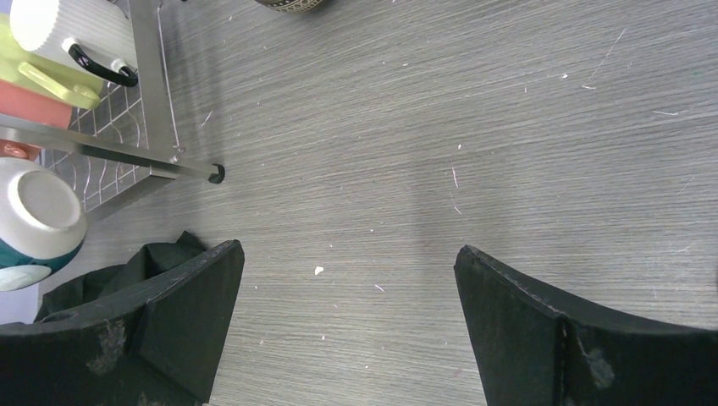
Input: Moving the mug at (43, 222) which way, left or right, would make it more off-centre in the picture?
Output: left
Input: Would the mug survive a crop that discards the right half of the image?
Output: yes
